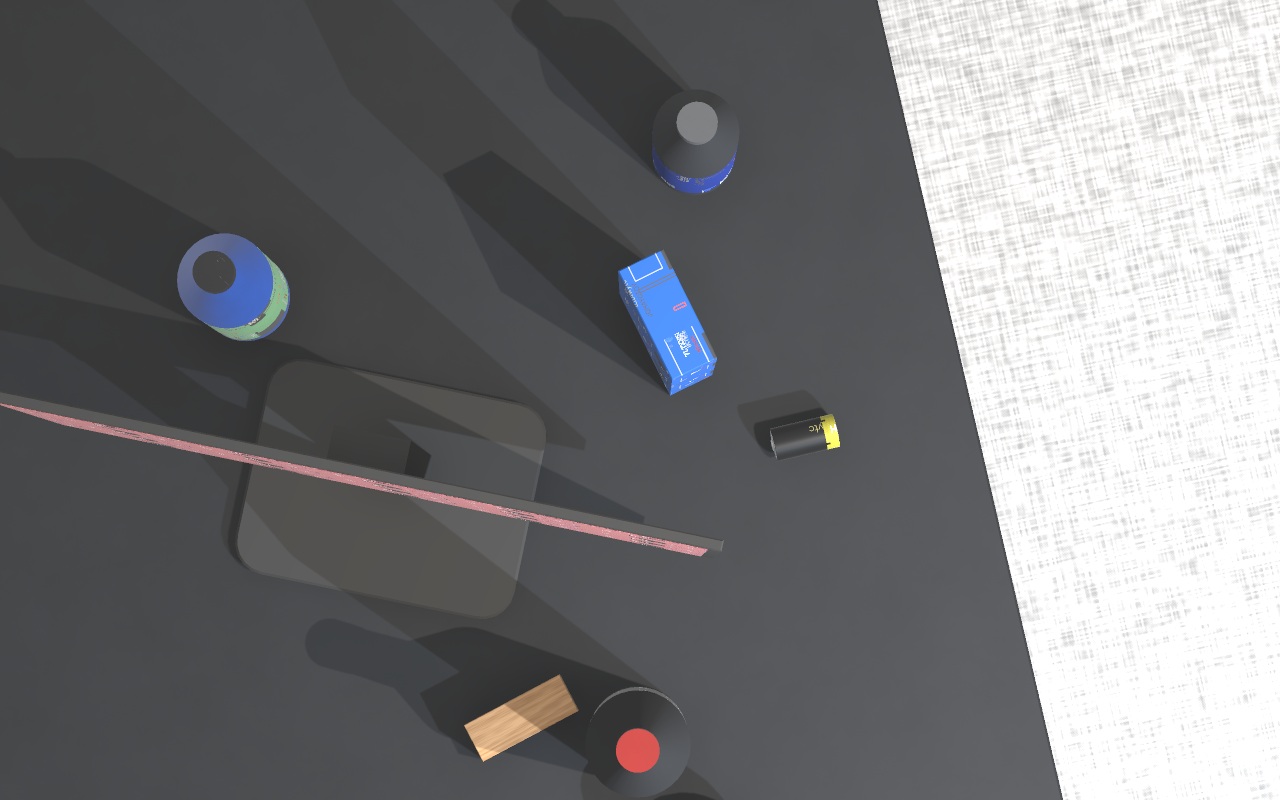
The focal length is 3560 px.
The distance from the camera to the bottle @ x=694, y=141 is 259cm.
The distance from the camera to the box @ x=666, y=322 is 258cm.
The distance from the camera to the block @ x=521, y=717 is 272cm.
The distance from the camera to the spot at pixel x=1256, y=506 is 339cm.
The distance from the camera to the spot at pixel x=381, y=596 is 274cm.
